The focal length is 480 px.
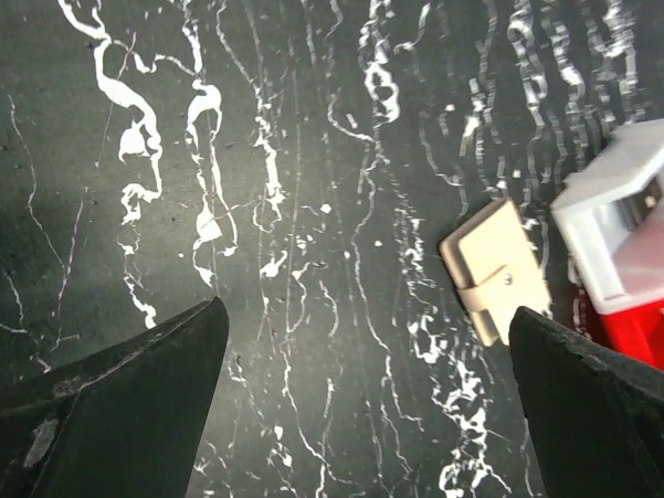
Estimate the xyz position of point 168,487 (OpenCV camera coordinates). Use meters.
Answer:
(-0.037, 0.055, 0.112)

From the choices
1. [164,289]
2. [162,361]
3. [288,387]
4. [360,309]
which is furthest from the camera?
[360,309]

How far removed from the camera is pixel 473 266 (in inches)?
14.38

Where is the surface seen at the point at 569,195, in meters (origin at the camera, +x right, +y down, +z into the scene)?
(0.213, -0.047, 0.410)

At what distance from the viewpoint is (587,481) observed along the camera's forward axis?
90 millimetres

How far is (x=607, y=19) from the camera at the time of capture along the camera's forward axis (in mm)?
459

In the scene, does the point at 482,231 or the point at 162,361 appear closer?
the point at 162,361

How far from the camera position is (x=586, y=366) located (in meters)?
0.090

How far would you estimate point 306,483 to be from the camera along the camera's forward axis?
13.13 inches

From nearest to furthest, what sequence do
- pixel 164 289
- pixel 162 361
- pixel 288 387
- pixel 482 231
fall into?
pixel 162 361, pixel 164 289, pixel 288 387, pixel 482 231

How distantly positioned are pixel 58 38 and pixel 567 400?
288mm

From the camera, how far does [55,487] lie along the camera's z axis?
0.241 ft

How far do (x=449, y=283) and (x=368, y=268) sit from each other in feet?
0.253

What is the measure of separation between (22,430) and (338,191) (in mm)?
279

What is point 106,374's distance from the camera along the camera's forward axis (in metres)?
0.089

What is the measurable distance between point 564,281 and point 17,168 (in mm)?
435

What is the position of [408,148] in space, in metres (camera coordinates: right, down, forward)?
(0.058, -0.076, 0.358)

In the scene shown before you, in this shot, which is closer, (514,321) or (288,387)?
(514,321)

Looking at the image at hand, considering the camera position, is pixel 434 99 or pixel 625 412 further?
pixel 434 99

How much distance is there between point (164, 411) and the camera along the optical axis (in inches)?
4.27

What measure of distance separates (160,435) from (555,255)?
1.365ft

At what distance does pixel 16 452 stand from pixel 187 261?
0.231 metres

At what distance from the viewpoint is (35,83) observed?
255 millimetres
